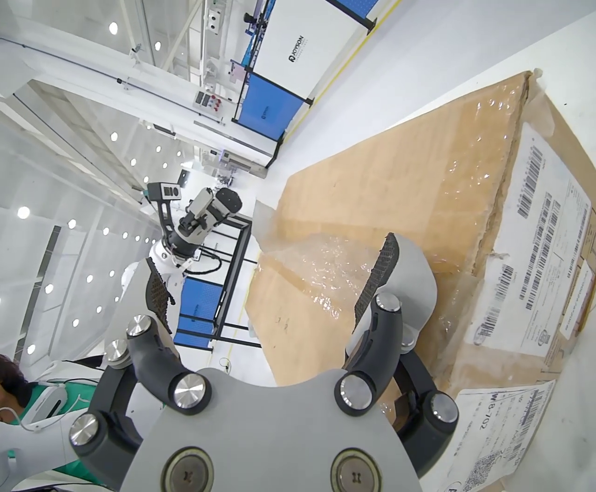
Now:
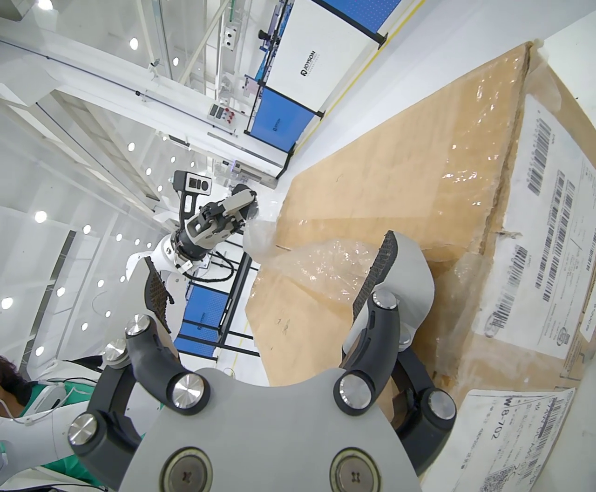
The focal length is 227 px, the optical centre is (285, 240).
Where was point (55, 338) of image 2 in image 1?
[46, 336]
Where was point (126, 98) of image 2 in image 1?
[107, 86]
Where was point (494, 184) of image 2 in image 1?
[488, 210]
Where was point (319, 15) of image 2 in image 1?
out of view
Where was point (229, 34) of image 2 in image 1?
[213, 17]
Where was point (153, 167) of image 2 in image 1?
[138, 157]
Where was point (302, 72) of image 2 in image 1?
[290, 58]
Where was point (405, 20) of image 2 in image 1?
[395, 5]
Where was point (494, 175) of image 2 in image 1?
[488, 201]
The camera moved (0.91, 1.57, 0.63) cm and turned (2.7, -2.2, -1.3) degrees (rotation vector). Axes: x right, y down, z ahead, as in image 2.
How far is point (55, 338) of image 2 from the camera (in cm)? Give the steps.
Same point in image 1: (46, 336)
Lens distortion: too large to triangulate
Estimated depth ≈ 397.3 cm
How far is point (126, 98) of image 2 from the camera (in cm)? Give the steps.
Same point in image 1: (107, 86)
Lens distortion: too large to triangulate
Estimated depth ≈ 343.0 cm
